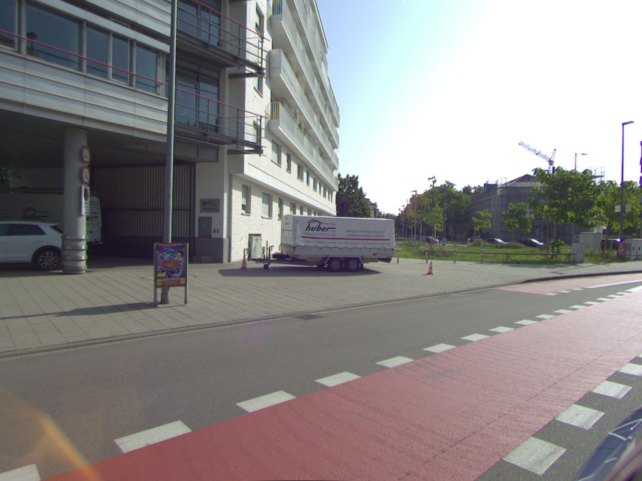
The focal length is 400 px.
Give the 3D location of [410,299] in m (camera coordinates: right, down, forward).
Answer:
(2.24, 1.44, 10.19)

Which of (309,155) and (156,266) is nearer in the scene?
(156,266)

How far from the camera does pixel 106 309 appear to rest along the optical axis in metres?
7.45

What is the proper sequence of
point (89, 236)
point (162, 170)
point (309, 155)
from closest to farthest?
point (89, 236) → point (162, 170) → point (309, 155)

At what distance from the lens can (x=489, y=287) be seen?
13011mm

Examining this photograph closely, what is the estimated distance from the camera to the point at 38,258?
1208cm

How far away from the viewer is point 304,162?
31.9 meters

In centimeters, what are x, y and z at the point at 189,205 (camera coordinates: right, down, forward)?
(-592, -150, 1758)

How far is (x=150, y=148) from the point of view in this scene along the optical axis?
589 inches

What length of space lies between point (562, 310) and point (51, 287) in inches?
460

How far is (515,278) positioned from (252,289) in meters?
10.1

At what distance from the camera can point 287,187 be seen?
84.5ft

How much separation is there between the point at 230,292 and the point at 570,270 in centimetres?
1576

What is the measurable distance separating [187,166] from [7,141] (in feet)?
21.4

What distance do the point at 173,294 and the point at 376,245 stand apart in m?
8.64

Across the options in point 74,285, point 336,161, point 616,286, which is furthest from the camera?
point 336,161

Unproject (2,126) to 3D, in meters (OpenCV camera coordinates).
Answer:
(-9.67, -3.33, 11.60)

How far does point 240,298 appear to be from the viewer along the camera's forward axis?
9.17 m

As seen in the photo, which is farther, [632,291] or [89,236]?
[89,236]

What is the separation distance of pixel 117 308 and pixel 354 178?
64.0m

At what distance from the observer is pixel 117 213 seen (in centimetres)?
1851

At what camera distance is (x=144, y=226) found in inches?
711

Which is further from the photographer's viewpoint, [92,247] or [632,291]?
[92,247]
